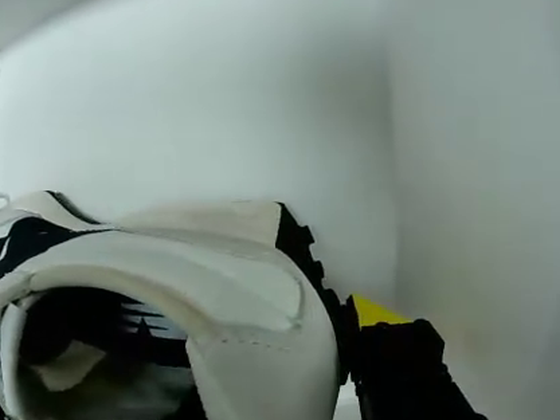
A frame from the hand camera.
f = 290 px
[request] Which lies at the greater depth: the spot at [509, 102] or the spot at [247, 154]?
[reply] As for the spot at [509, 102] and the spot at [247, 154], the farther away is the spot at [247, 154].
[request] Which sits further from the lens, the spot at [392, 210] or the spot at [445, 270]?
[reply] Comparing how far the spot at [445, 270] and the spot at [392, 210] are from the camera, the farther is the spot at [392, 210].
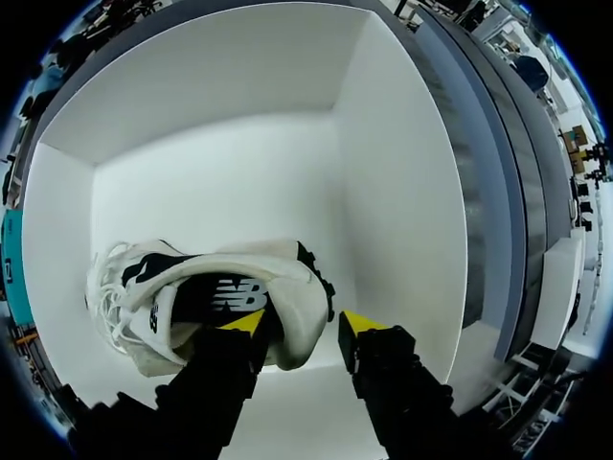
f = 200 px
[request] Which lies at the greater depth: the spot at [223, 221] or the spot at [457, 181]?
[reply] As for the spot at [223, 221] and the spot at [457, 181], the farther away is the spot at [223, 221].
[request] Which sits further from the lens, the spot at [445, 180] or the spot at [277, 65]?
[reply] Comparing how far the spot at [277, 65] and the spot at [445, 180] are from the camera, the farther is the spot at [277, 65].
